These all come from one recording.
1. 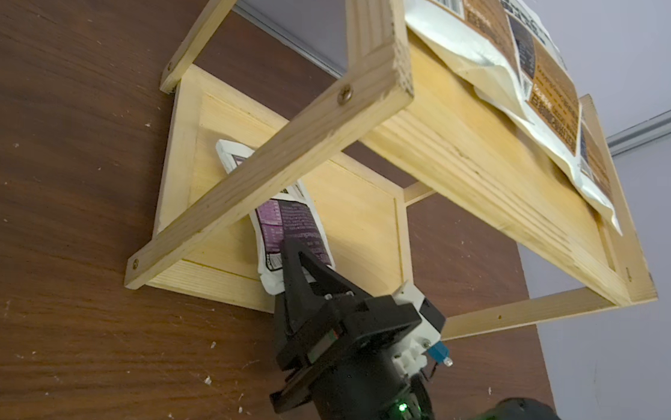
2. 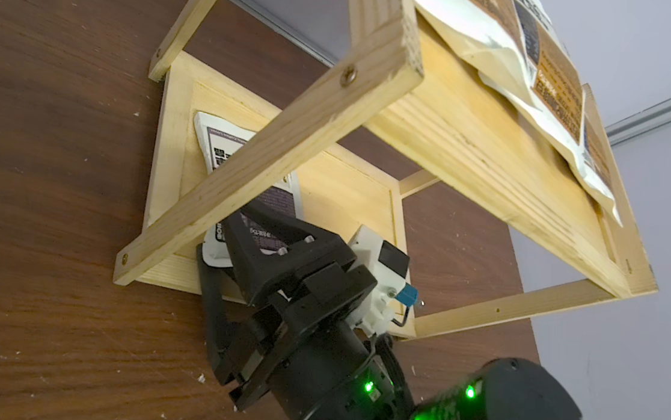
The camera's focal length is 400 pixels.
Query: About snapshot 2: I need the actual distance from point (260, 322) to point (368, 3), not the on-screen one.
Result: approximately 141 mm
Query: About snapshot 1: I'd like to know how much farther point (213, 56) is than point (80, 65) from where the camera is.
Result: approximately 94 mm
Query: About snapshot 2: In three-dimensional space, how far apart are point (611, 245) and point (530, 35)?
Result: approximately 173 mm
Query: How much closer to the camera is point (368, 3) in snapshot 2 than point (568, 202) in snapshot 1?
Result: 153 mm
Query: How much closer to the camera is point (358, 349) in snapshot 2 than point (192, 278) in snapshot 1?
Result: 67 mm
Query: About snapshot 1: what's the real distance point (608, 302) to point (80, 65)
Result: approximately 430 mm
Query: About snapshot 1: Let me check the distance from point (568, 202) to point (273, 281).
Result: approximately 206 mm
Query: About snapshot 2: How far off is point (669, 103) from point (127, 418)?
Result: approximately 850 mm
